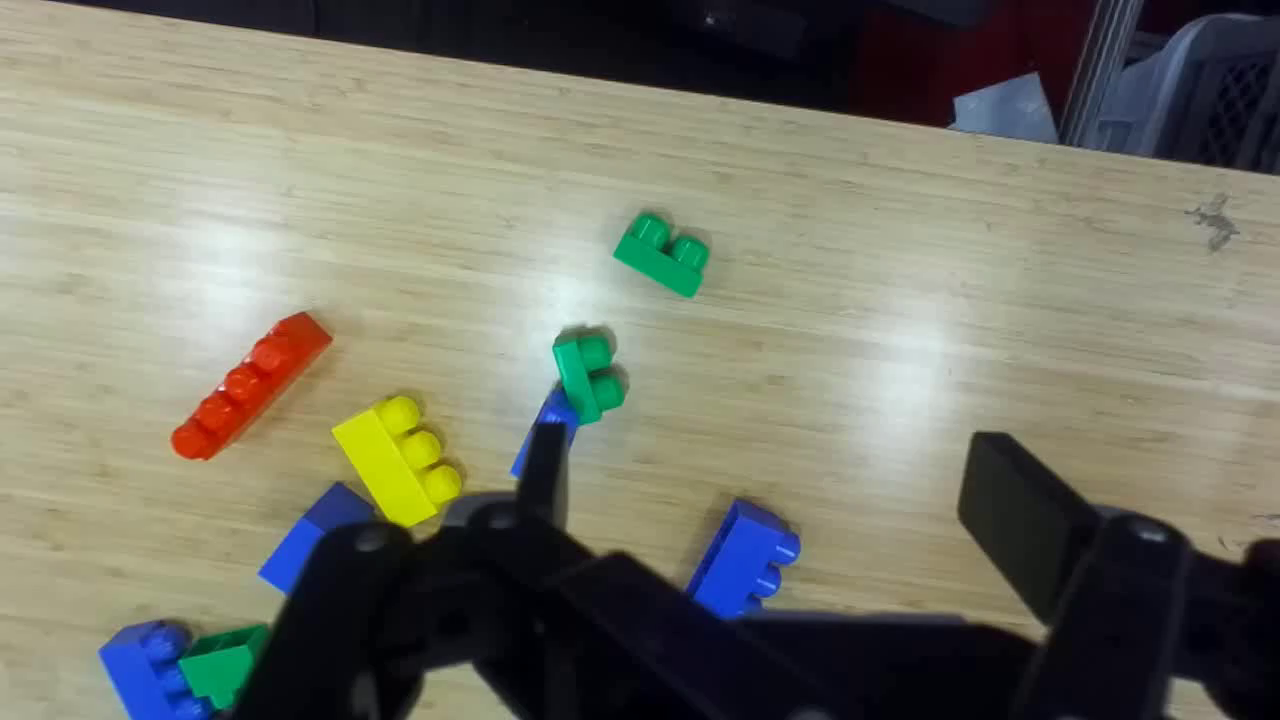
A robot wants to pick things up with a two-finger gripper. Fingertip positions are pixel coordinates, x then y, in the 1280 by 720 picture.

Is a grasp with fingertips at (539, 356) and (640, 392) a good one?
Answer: Yes

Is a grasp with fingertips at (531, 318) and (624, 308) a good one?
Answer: No

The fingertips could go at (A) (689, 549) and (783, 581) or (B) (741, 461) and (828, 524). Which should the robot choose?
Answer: A

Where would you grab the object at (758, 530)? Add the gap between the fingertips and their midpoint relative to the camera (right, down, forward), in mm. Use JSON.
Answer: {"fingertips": [[701, 530], [789, 569]], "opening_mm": 79, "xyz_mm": [84, 149, 586]}

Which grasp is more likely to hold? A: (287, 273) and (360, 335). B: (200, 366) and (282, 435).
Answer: B

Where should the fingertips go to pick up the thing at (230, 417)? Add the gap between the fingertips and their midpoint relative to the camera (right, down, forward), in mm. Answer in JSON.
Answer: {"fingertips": [[230, 364], [282, 410]], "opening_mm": 49, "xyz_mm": [-286, 18, 546]}

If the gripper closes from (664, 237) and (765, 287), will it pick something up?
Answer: No

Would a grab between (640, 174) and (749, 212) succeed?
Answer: No

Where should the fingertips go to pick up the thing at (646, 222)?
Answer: [[645, 285], [685, 214]]

